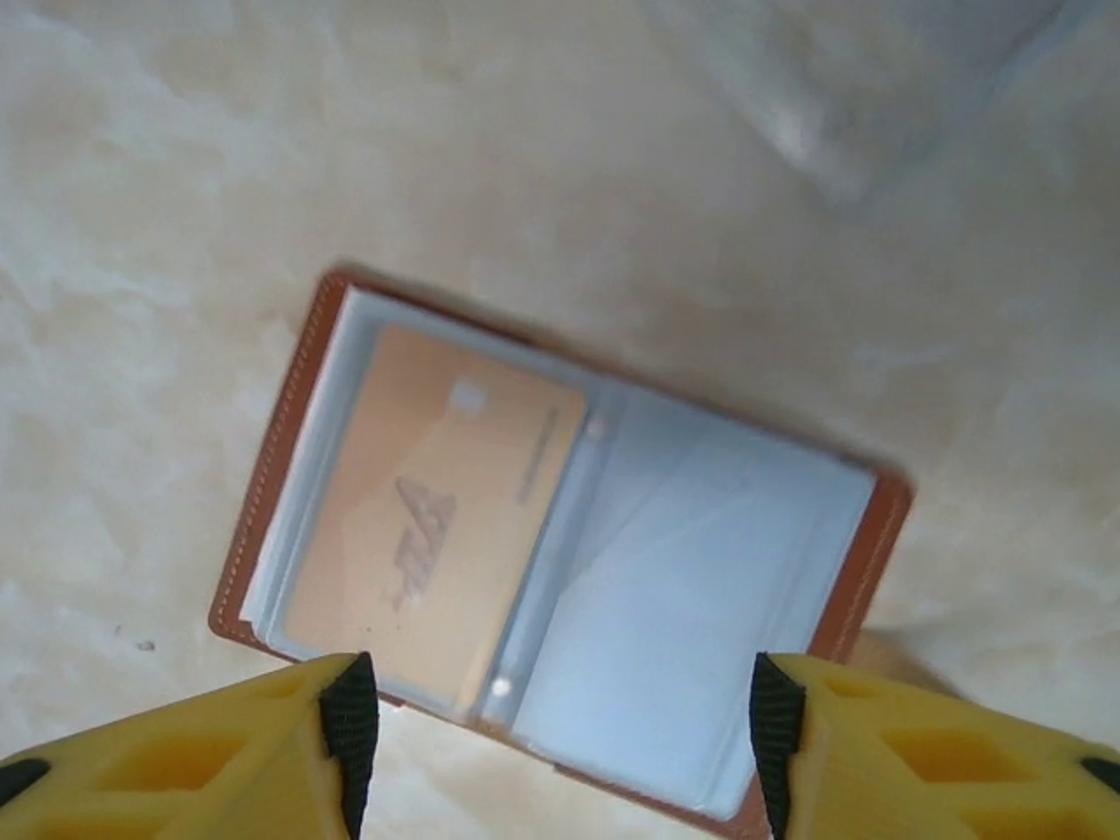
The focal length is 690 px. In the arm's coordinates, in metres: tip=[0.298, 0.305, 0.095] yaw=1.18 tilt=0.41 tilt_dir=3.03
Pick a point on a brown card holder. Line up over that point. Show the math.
Brown card holder: at (578, 560)
Going straight down, the gripper lands at: (600, 553)
Error right in the picture ≈ -0.006 m
Error up in the picture ≈ -0.002 m
Picture right, in the arm's axes = (cos(yaw), sin(yaw)) = (cos(1.18), sin(1.18)) = (0.381, 0.925)
Picture up, in the arm's axes = (-sin(yaw), cos(yaw)) = (-0.925, 0.381)
Move = error right · picture right + error up · picture up = -0.006 · (0.381, 0.925) + (-0.002) · (-0.925, 0.381) = (0.000, -0.006) m
Goal = tip + move = (0.298, 0.305) + (0.000, -0.006) = (0.298, 0.299) m
Distance to move = √(0.000² + (-0.006)²) = 0.006 m
Lined up to begin with (within 0.02 m)? 0.006 < 0.02, so yes
